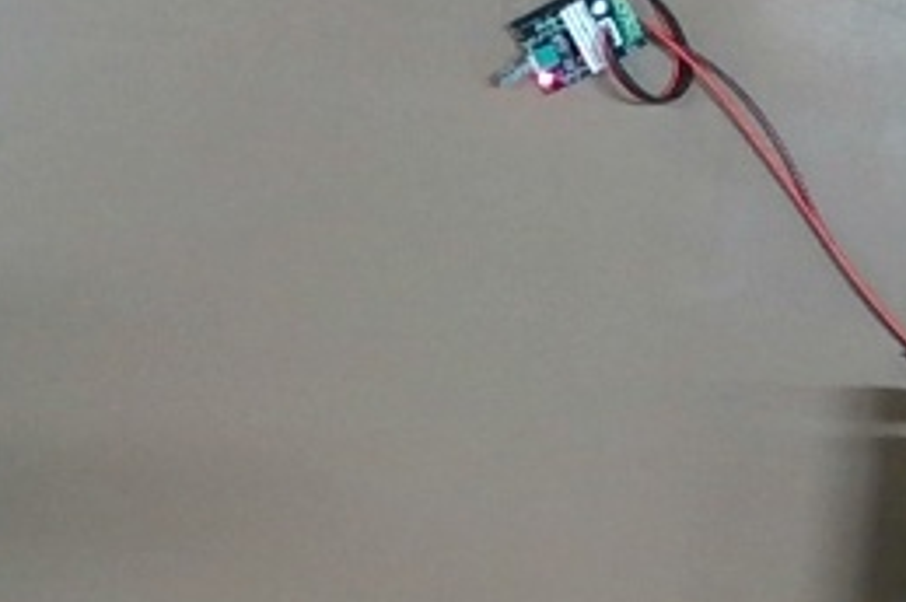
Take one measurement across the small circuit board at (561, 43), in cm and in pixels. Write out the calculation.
Actual span ≈ 6.3 cm
Edge pixels: (501, 74), (633, 8)
Span in the image = √((633 - 501)² + (74 - 8)²) = 148 px
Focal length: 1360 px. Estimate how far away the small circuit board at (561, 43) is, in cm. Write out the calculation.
Distance from the camera = focal length · actual span / span in the image = 1360 · 6.3 / 148 = 57.9 cm
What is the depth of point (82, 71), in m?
0.584
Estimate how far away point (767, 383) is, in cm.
60.8
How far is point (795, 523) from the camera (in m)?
0.615
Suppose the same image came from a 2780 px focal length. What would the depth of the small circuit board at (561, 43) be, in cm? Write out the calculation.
Distance from the camera = focal length · actual span / span in the image = 2780 · 6.3 / 148 = 118.3 cm
